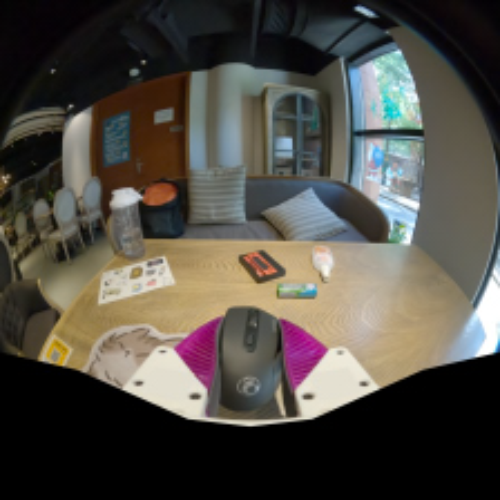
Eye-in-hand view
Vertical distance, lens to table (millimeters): 286
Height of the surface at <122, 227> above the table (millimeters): 116
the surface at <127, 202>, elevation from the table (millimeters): 187
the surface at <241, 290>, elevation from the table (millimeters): 0
